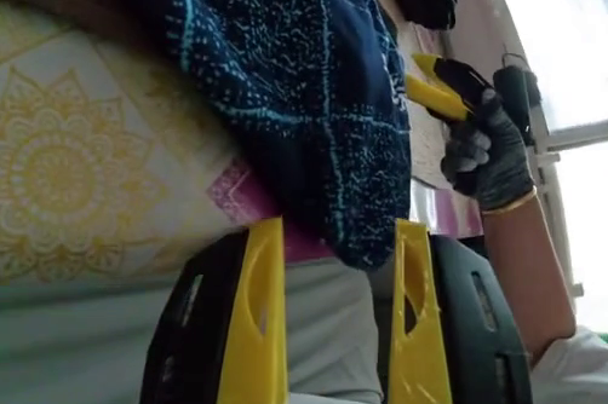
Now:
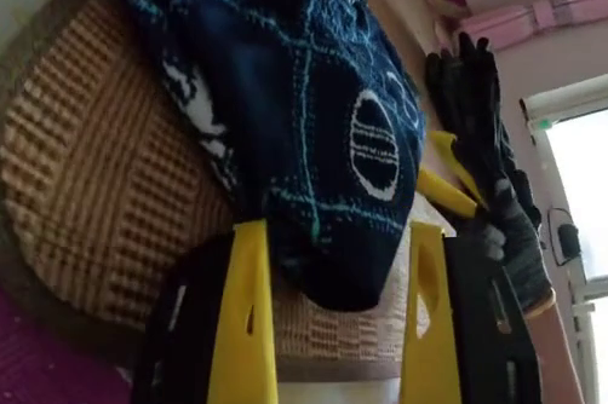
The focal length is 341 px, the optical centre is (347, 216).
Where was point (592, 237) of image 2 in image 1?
[554, 92]
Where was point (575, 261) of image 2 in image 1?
[536, 111]
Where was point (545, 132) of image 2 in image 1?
out of view
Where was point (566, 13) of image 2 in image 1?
out of view
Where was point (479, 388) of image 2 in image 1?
on the gripper
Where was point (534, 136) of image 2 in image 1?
out of view
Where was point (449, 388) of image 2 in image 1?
on the gripper
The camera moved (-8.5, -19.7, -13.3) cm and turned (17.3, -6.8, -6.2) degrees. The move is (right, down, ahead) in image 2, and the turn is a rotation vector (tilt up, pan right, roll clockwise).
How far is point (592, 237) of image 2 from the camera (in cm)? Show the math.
Same point in image 1: (554, 92)
Lens distortion: too large to triangulate
Depth by eye ≈ 162.3 cm
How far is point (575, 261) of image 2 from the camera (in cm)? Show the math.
Same point in image 1: (536, 111)
Lens distortion: too large to triangulate
Depth by eye ≈ 156.5 cm
